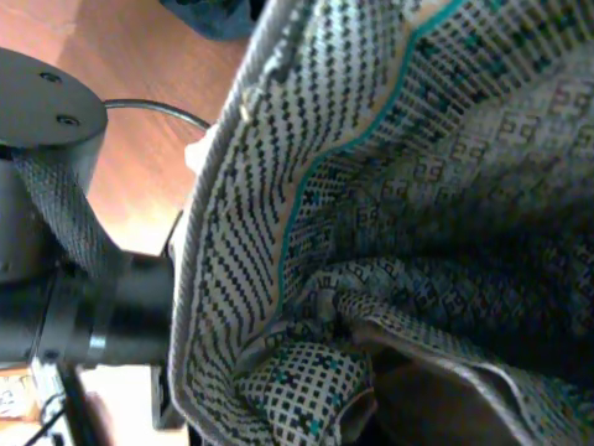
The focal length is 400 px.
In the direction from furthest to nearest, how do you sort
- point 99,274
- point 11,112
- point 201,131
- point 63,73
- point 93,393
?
point 93,393 > point 201,131 > point 99,274 > point 63,73 > point 11,112

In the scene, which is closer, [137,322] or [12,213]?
[12,213]

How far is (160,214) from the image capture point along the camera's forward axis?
42.6 cm

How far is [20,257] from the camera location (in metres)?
0.143

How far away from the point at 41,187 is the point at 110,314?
72mm

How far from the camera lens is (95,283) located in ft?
0.570

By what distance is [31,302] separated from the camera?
6.29 inches

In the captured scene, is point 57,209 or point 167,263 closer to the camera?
point 57,209

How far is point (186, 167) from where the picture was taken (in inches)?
15.96

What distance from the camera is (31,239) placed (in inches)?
5.55

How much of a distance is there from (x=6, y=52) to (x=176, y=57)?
1.057 feet

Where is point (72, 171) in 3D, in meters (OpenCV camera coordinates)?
(-0.074, -0.017, 0.133)

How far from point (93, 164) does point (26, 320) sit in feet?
0.231

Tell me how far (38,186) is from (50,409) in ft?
1.556

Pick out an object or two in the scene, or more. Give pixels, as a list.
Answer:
- fabric (465,148)

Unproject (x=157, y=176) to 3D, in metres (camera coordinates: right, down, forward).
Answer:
(-0.151, -0.050, 0.436)

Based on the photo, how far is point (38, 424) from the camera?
493 mm

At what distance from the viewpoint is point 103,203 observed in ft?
1.669
